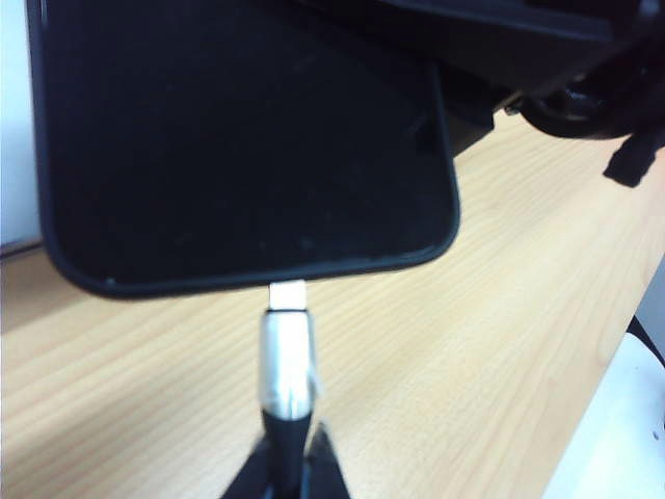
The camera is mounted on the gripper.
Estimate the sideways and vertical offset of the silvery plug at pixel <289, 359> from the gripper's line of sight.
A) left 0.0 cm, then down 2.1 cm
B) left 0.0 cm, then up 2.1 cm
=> B
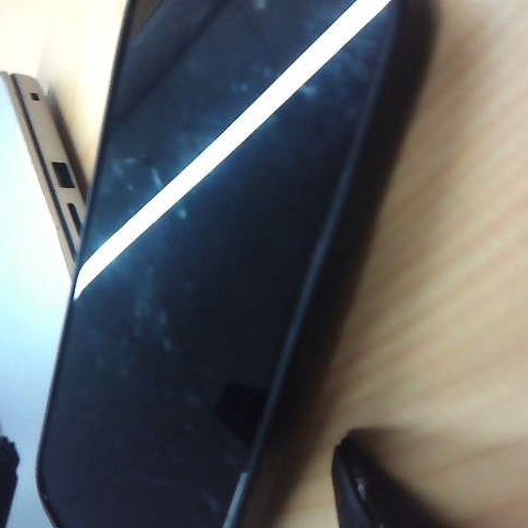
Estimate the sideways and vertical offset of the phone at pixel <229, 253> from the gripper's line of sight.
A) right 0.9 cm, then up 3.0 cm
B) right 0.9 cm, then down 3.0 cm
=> A
